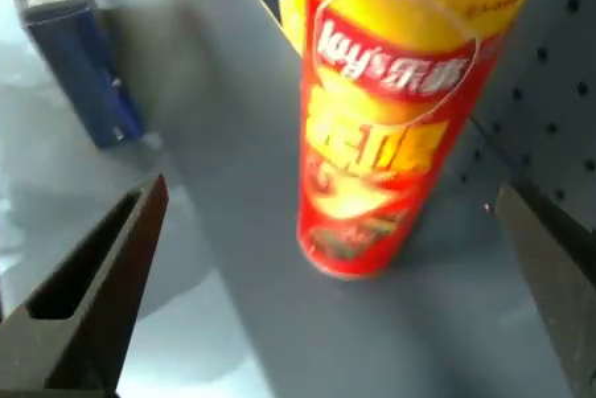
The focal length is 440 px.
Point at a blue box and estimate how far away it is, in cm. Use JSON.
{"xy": [81, 72], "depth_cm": 25.2}
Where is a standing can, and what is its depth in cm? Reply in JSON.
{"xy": [394, 138], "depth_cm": 15.3}
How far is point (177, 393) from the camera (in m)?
0.24
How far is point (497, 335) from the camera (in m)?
0.26
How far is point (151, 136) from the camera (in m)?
0.33
